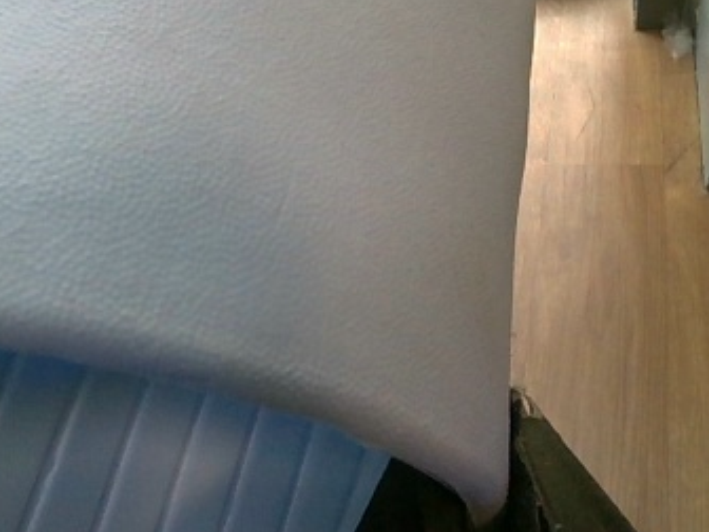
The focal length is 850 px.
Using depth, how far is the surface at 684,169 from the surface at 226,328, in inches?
30.3 in
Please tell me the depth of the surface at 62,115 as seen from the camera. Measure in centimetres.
6.6 cm
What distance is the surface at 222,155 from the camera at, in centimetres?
6.8 cm
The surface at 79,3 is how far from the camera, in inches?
2.8 in
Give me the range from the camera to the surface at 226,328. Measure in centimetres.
6.3 cm
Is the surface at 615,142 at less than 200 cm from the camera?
Yes
